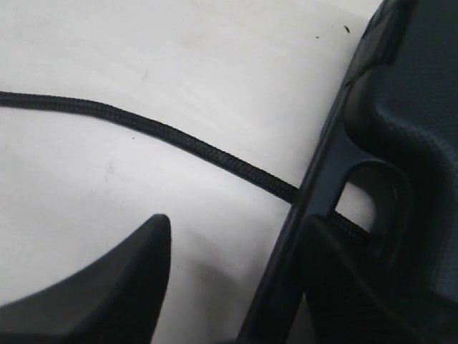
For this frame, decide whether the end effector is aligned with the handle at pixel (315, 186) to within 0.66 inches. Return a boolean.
False
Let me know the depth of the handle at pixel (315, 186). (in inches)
5.3
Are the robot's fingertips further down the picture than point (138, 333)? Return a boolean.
False
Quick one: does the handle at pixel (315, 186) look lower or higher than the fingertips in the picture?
Higher
